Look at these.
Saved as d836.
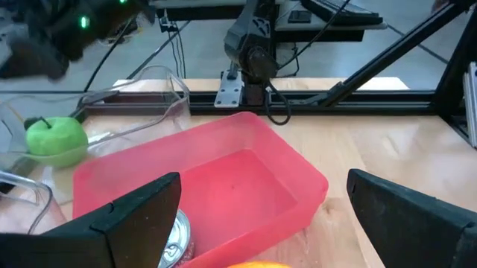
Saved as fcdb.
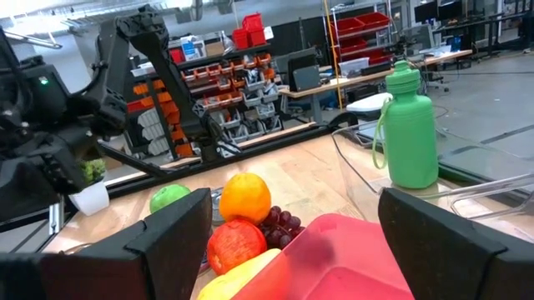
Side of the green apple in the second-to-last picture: left.
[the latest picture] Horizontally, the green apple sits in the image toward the left.
